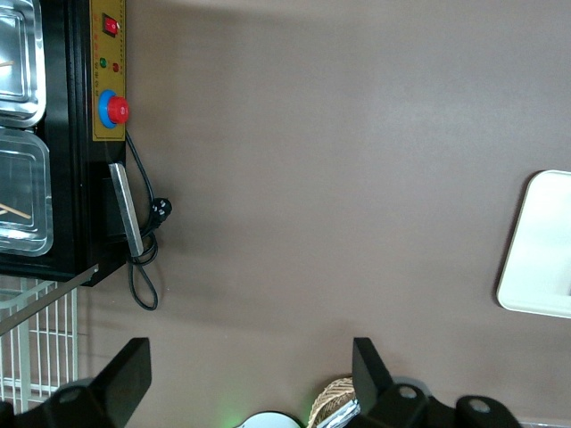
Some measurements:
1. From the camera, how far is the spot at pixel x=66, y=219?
47.3 cm
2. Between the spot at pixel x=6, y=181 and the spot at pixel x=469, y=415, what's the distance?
59.6 cm
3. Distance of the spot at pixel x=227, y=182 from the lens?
59.5 cm
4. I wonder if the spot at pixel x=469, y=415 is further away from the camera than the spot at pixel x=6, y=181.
No
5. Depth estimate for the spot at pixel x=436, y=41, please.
52.7 cm
